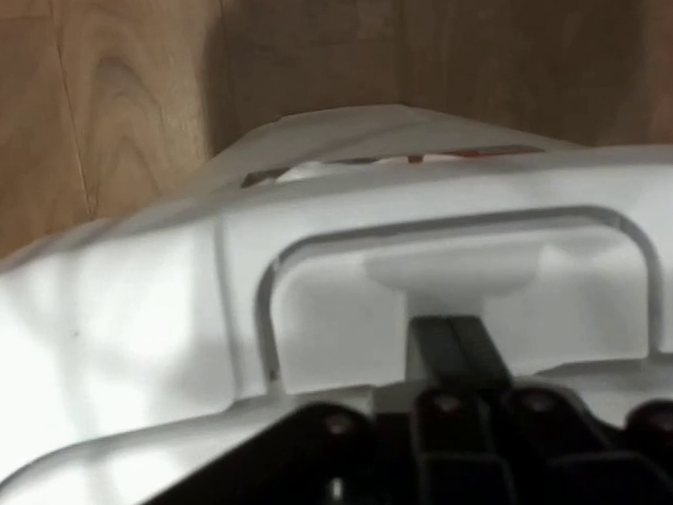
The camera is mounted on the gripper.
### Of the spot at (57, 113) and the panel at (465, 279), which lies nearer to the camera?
The panel at (465, 279)

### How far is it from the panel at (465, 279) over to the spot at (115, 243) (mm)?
78 mm

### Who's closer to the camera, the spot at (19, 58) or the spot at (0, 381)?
The spot at (0, 381)

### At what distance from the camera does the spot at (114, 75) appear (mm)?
726 mm

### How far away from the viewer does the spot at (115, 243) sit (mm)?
174 mm

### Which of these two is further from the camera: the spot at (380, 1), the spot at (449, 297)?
The spot at (380, 1)

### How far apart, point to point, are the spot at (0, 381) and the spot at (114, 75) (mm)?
601 mm

